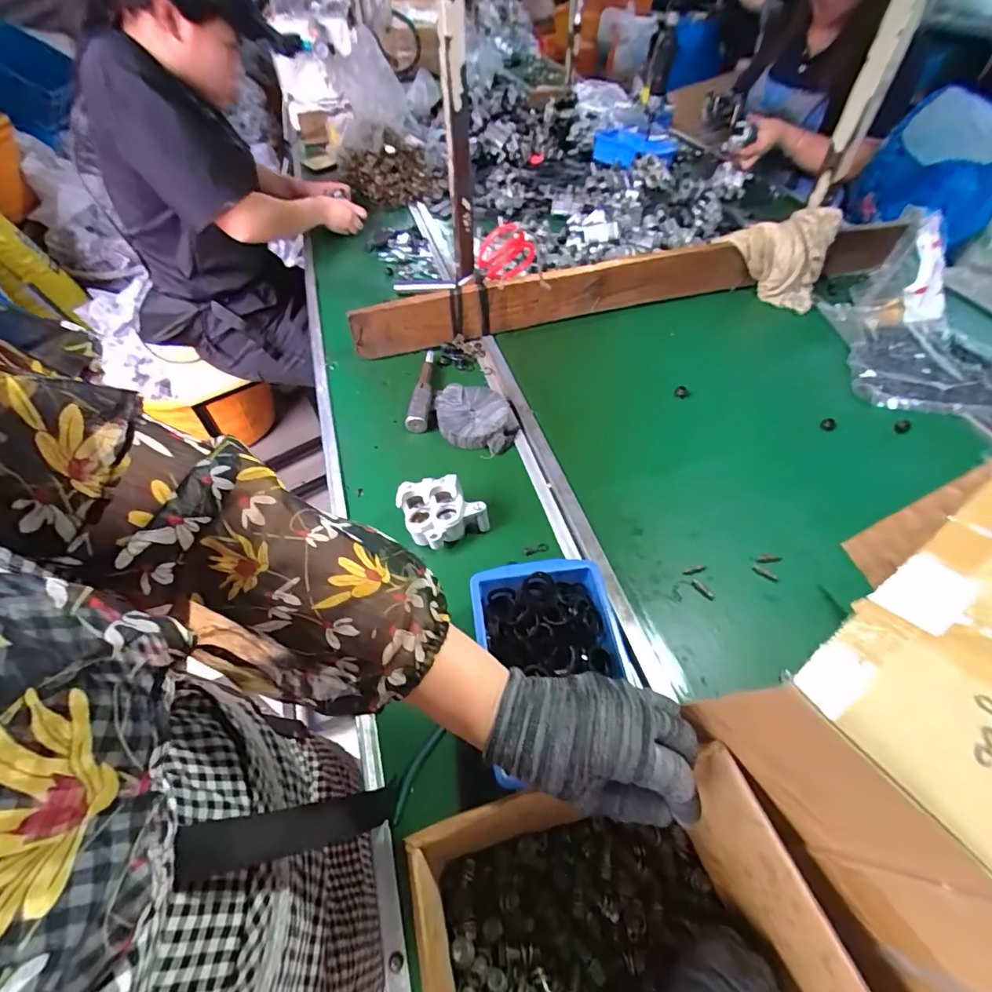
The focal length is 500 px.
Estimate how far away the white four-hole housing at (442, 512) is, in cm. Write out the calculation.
Edges: (408, 533), (485, 503)
Actual size ≈ 10.1 cm
Size in the image = sqrt((485 - 408)^2 + (533 - 503)^2) = 83 px
Distance = focal length * actual size / size in the image = 500 * 10.1 / 83 = 60.8 cm
